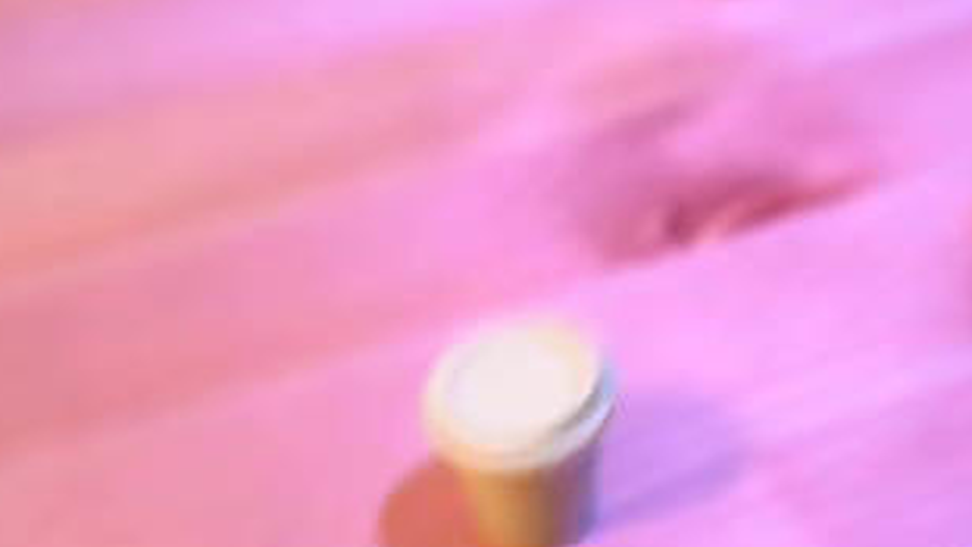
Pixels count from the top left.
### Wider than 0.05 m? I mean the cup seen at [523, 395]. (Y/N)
N

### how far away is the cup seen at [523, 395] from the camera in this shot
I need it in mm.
It's 217 mm away.

